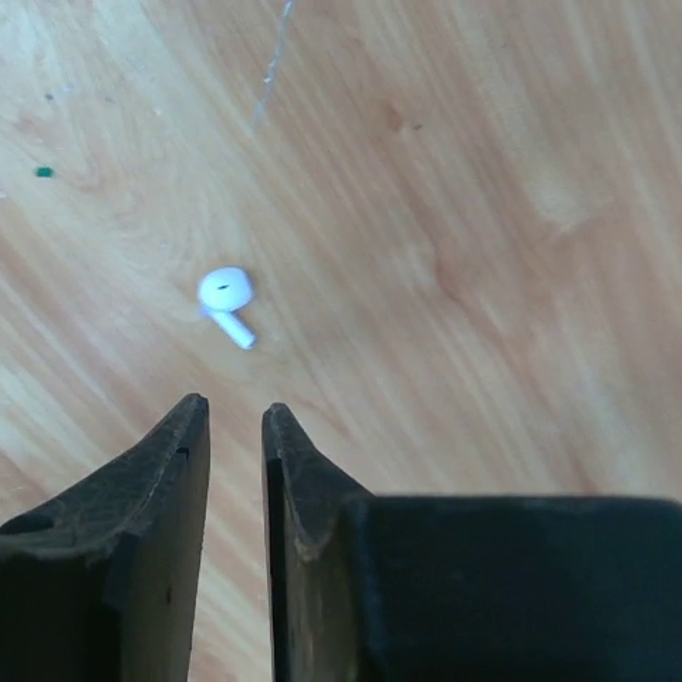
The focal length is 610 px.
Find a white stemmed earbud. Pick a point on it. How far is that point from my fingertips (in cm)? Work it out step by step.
Where the fingertips would meet: pixel (233, 411), depth ≈ 14.9 cm
White stemmed earbud: pixel (225, 290), depth ≈ 21.7 cm
Ahead = object depth - fingertip depth = 21.7 - 14.9 = 6.8 cm
Right of the fingertips ≈ -0.6 cm
Down from the fingertips ≈ -3.5 cm
Straight-line distance = √(ahead² + right² + down²) = √(6.8² + (-0.6)² + (-3.5)²) = 7.7 cm
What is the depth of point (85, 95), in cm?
19.5
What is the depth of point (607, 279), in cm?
21.9
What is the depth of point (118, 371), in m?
0.230
